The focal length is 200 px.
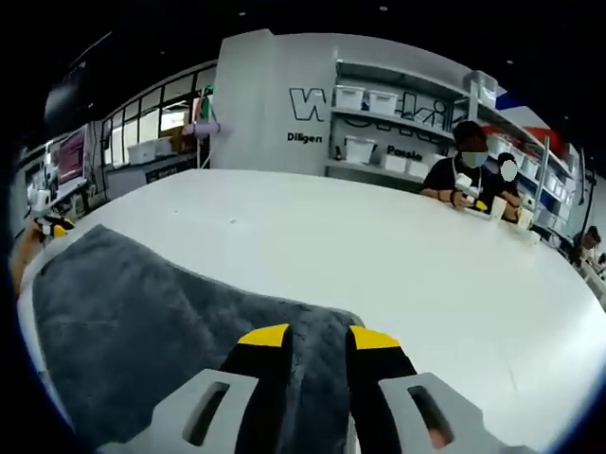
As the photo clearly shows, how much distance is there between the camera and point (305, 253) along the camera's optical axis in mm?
343

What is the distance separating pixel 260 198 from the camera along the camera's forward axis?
582 mm

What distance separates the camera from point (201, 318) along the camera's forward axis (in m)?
0.187

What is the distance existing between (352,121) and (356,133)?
17.0 centimetres

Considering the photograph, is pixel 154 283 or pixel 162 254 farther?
pixel 162 254

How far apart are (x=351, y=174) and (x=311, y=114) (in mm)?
950

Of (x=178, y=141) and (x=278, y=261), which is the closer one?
(x=278, y=261)

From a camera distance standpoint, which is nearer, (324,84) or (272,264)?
(272,264)

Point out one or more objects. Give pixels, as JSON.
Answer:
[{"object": "towel", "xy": [123, 304]}]

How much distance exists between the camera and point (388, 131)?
2.179 meters

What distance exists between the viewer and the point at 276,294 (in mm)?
248

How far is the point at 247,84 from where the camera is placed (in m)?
2.004

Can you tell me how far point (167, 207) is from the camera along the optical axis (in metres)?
0.473

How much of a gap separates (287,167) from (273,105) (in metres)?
0.913

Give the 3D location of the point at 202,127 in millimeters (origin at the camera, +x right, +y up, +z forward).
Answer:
(-1315, 1279, 1820)

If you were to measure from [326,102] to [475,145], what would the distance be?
1.976 meters

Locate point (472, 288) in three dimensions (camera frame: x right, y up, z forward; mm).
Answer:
(290, -95, 275)

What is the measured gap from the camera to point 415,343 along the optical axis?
187 millimetres
